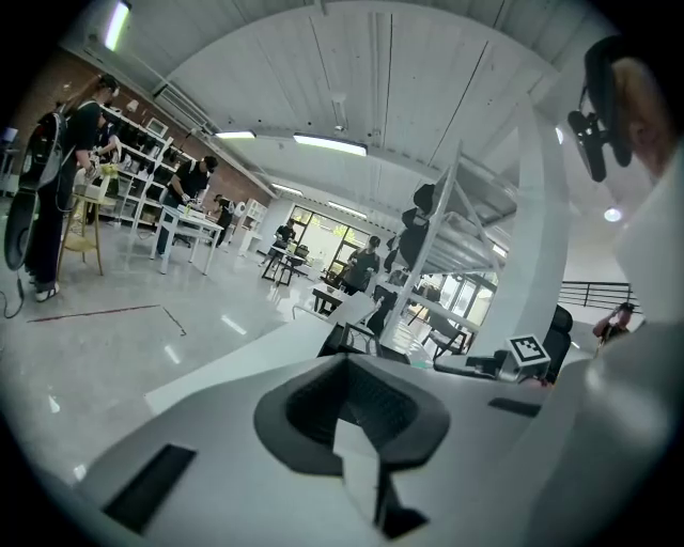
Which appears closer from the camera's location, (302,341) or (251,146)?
(302,341)

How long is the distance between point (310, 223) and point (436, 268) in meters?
3.831

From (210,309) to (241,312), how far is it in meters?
0.367

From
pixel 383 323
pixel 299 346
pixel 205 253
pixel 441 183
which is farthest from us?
pixel 205 253

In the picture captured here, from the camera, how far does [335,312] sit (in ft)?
3.841

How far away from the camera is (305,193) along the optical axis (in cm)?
442.3

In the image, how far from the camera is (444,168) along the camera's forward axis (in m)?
1.854

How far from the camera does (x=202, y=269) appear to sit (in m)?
2.191

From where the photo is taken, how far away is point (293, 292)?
11.227 feet

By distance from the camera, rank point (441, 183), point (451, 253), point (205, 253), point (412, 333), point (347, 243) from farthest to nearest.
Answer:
point (347, 243)
point (205, 253)
point (412, 333)
point (451, 253)
point (441, 183)

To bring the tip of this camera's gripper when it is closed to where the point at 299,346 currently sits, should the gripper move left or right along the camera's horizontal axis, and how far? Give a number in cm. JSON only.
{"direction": "left", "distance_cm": 12.4}

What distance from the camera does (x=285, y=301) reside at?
2.726 metres

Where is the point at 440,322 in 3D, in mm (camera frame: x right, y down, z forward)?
(1014, 476, 1482)

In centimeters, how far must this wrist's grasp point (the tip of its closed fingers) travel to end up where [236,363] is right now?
27.9

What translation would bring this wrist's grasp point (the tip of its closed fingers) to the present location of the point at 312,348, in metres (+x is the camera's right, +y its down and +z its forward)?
(-0.091, 0.153, 0.321)

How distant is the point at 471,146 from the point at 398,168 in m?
1.085

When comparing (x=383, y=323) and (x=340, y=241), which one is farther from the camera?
(x=340, y=241)

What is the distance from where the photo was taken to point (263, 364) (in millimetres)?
289

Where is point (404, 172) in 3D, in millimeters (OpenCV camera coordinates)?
(1066, -1775, 2392)

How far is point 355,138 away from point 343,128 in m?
0.579

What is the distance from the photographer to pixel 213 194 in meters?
3.583

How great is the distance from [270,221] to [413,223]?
175.69 inches

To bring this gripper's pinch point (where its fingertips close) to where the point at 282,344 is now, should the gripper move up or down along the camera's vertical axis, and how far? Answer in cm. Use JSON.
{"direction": "down", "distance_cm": 12.5}

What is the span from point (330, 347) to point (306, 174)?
465.2 cm

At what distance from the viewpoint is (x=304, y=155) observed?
301.0 cm

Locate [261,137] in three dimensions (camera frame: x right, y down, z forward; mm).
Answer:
(-1575, -2711, 2379)

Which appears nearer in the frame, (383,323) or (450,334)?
(383,323)
